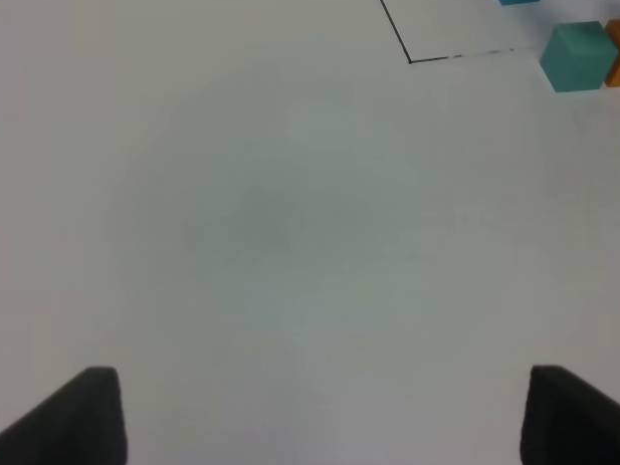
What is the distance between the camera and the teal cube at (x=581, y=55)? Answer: 50.2cm.
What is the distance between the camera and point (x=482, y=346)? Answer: 38.3cm.
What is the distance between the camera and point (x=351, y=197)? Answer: 44.9cm.
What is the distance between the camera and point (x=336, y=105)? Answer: 50.6cm.
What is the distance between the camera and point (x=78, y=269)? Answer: 39.7cm.
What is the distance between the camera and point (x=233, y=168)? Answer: 45.8cm.
